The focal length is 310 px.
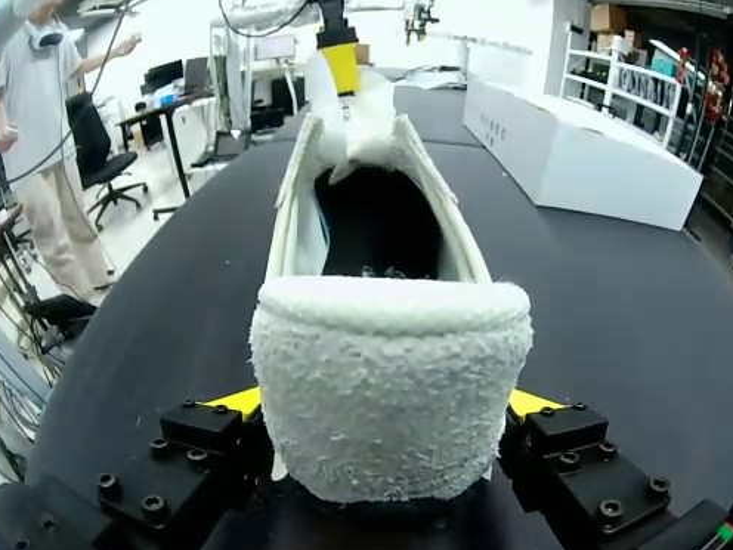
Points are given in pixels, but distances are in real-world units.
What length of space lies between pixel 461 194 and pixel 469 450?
28.6cm

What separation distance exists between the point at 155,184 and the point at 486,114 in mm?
2901

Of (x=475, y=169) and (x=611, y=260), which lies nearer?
(x=611, y=260)

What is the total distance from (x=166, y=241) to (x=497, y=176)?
1.242 feet

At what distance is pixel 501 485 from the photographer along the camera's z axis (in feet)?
0.340

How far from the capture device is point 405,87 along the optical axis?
1.019 metres

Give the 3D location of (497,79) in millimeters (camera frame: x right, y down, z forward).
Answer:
(1891, -2936, 3703)

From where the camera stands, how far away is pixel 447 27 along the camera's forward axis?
324.1cm

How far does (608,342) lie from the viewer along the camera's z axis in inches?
6.24

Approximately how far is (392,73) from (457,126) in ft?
4.519

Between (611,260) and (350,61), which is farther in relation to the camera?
(611,260)

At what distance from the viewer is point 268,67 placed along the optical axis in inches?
137.97

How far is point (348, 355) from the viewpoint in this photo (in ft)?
0.185

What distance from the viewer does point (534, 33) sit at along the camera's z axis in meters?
3.068

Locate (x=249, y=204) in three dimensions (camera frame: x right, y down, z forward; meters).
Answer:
(-0.118, -0.070, 0.293)

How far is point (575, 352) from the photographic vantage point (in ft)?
0.512

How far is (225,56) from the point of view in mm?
1449

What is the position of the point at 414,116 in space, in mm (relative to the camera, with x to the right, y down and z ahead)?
(99, -345, 612)

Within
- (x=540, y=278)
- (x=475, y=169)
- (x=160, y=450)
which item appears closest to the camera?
(x=160, y=450)

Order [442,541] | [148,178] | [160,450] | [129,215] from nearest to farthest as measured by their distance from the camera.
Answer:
[160,450] < [442,541] < [129,215] < [148,178]

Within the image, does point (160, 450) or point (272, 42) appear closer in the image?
point (160, 450)

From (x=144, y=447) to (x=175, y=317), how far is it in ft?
0.300

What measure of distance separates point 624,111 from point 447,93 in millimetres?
3619
